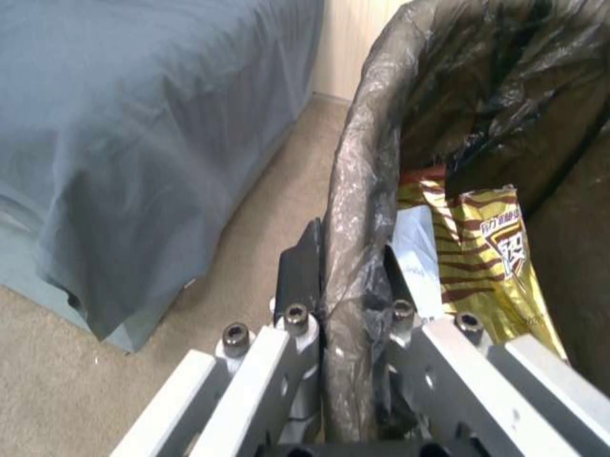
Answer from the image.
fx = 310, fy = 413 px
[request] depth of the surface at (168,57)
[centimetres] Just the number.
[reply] 35
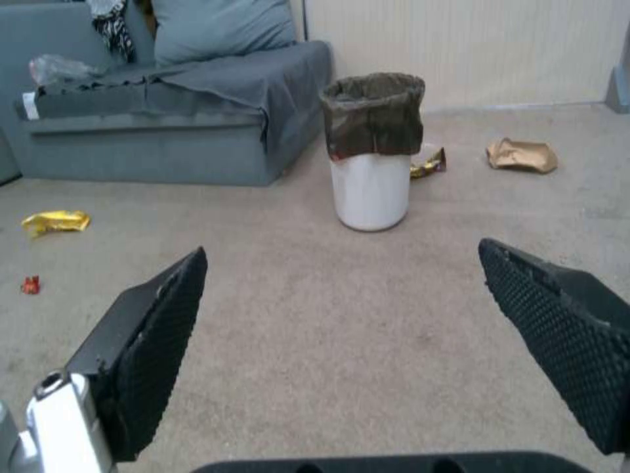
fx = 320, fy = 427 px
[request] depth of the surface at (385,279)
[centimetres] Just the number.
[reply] 72
